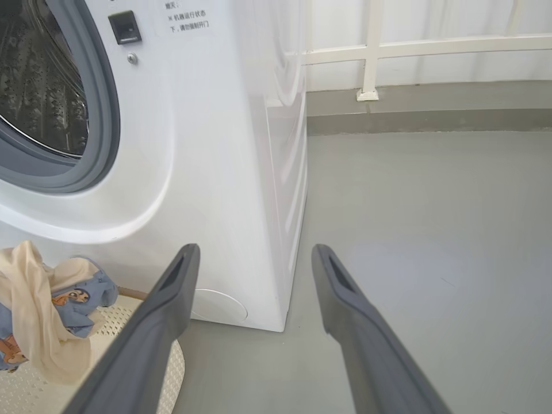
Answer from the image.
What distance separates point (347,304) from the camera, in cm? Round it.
7 cm, roughly.
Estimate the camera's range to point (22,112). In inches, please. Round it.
15 in or so.
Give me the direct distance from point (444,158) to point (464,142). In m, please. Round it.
About 0.13 m, straight-line.
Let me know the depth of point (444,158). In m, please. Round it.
That's 0.82 m.
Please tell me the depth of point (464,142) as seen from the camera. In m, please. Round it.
I'd estimate 0.89 m.
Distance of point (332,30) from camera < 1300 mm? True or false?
true
